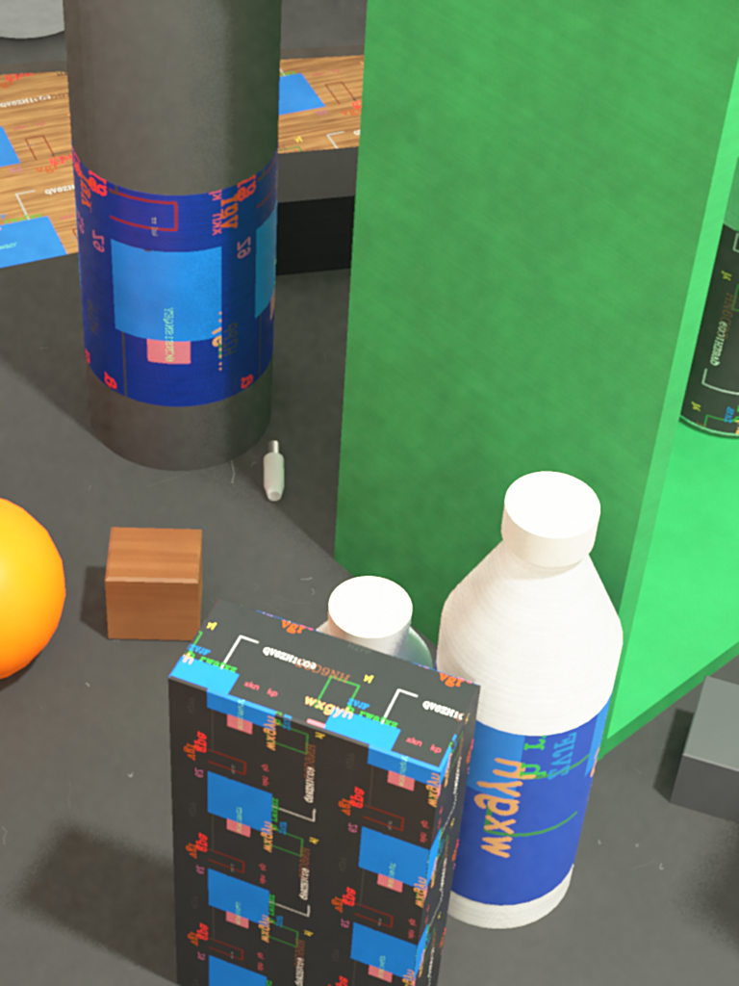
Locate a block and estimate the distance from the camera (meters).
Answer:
(154, 583), 0.779 meters

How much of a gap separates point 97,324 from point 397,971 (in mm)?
344

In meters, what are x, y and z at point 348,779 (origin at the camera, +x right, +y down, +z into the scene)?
(-0.006, 0.086, 0.566)

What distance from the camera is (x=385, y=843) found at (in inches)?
22.81

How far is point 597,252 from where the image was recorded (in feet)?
2.04

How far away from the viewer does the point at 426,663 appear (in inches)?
27.67

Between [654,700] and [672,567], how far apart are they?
7.9 centimetres

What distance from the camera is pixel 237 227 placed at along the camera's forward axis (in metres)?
0.80

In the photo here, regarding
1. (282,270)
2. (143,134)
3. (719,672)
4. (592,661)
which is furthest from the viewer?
(282,270)

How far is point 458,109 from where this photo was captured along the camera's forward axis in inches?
25.27

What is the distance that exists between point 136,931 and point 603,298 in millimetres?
290

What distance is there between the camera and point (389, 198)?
0.69 metres

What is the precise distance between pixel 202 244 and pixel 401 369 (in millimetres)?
115

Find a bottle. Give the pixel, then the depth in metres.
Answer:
(530, 700), 0.618 metres

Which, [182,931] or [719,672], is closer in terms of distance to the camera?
[182,931]

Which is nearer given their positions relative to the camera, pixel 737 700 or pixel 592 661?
pixel 592 661

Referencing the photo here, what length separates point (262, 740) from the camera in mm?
569

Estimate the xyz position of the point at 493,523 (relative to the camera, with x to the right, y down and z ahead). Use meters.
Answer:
(0.048, 0.012, 0.737)

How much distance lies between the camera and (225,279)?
0.81 meters
